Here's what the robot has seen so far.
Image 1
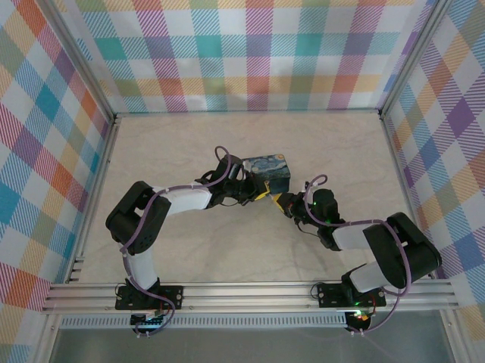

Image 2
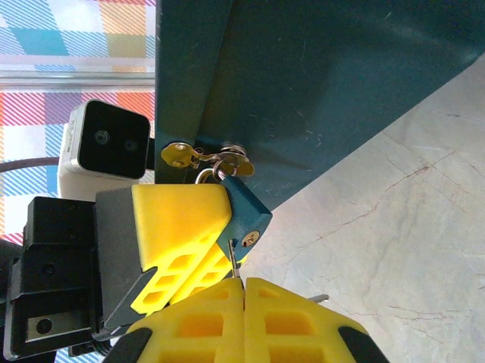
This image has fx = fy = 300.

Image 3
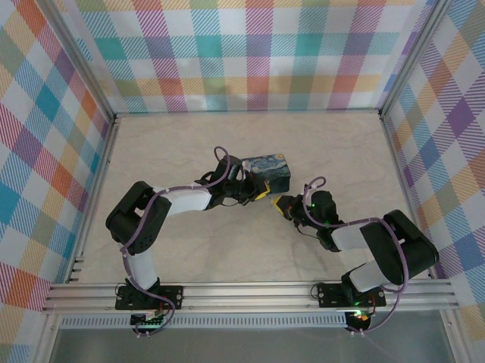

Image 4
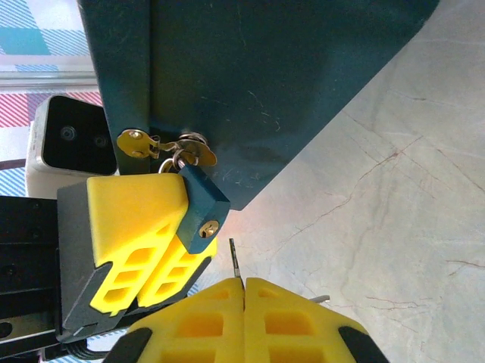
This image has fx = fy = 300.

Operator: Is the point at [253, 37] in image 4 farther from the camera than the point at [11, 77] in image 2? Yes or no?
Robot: no
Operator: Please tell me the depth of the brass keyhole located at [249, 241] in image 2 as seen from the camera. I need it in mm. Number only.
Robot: 114
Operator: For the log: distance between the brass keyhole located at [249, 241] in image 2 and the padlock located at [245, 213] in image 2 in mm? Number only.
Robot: 13
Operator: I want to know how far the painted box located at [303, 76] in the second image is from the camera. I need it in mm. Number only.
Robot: 83
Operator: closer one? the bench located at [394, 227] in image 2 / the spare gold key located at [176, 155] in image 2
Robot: spare gold key
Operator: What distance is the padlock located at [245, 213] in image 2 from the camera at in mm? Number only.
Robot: 107
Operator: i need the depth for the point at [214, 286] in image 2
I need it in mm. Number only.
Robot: 84
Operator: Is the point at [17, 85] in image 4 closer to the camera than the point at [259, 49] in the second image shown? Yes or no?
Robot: no
